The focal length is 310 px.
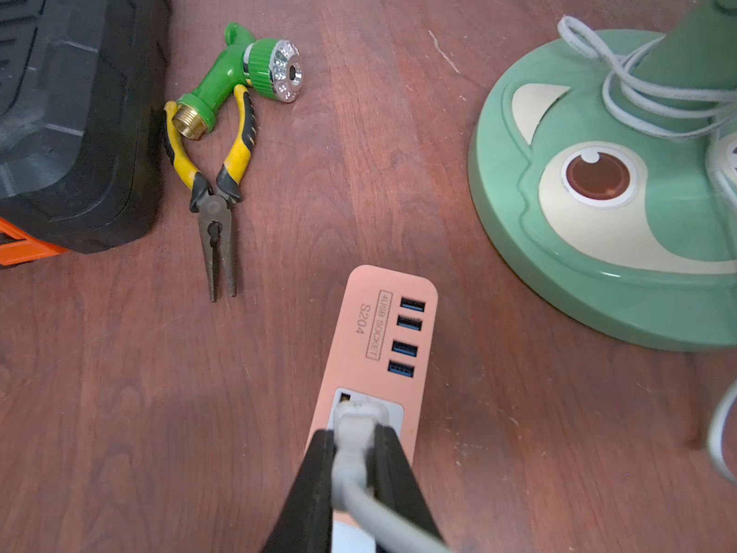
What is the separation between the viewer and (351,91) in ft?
0.871

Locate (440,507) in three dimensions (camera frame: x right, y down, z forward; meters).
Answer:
(0.037, 0.113, 0.166)

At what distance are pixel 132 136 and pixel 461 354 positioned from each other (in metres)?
0.253

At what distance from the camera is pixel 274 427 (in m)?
0.180

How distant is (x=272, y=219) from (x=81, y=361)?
150mm

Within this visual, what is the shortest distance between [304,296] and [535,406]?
0.151 meters

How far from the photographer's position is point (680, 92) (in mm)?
168

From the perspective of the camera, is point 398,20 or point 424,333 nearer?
point 424,333

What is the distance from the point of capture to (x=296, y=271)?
0.212 metres

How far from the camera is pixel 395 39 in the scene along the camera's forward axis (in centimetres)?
28.7

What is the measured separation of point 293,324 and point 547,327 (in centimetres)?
15.9

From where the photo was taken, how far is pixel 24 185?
153 mm

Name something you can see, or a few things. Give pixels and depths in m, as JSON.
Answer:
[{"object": "small white plug", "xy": [356, 416], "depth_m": 0.096}, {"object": "short peach-pink plastic power strip", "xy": [371, 334], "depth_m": 0.168}]

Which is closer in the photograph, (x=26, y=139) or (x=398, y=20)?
(x=26, y=139)

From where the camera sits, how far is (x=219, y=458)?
0.175 m

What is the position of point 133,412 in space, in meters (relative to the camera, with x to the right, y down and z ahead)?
(-0.143, 0.077, 0.185)

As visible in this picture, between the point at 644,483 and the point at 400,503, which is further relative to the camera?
the point at 644,483

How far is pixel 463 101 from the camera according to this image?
10.09 inches
